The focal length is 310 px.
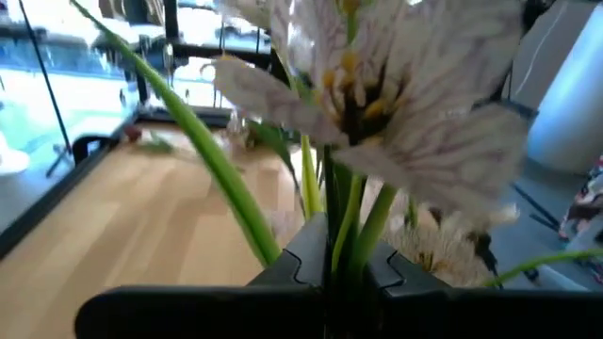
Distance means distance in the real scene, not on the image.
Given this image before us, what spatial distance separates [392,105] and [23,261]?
575 millimetres

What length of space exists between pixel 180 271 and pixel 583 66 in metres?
3.74

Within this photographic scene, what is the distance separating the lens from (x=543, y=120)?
3.14m

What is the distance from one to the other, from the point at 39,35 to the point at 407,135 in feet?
7.97

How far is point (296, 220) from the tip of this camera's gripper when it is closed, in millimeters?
488

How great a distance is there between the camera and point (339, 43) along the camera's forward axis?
7.3 centimetres

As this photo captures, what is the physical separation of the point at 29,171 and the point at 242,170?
2.10m

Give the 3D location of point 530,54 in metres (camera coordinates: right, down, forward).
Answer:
(2.249, -1.174, 2.990)

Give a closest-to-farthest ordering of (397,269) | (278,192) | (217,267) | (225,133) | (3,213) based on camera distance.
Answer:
(397,269), (217,267), (278,192), (225,133), (3,213)

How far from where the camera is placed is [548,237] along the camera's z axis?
2249 mm

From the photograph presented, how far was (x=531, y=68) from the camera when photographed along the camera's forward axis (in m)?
3.03

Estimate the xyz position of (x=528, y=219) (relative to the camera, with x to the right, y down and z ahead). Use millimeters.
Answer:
(1796, 381, 2420)

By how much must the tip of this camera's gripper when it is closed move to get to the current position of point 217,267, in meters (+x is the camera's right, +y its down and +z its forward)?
(-0.146, 0.130, 0.364)

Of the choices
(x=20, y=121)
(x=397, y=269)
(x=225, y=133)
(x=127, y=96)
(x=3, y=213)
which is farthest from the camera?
(x=127, y=96)

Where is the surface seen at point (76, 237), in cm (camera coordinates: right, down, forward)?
(-36.3, 10.5, 48.2)

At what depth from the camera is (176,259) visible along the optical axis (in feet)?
1.56

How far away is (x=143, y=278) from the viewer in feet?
1.44

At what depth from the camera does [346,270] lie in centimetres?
7.9

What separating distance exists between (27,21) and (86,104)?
1213mm

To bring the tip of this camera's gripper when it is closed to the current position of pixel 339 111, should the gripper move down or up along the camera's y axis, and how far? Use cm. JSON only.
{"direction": "up", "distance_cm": 3.4}

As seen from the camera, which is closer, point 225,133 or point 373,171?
point 373,171

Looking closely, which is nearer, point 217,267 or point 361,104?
point 361,104

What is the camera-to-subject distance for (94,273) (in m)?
0.43

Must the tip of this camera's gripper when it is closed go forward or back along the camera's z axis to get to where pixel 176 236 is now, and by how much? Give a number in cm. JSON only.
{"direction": "forward", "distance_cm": 40.5}

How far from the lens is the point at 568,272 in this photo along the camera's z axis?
1.88 metres

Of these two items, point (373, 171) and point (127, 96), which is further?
point (127, 96)

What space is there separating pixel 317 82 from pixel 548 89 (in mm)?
3959
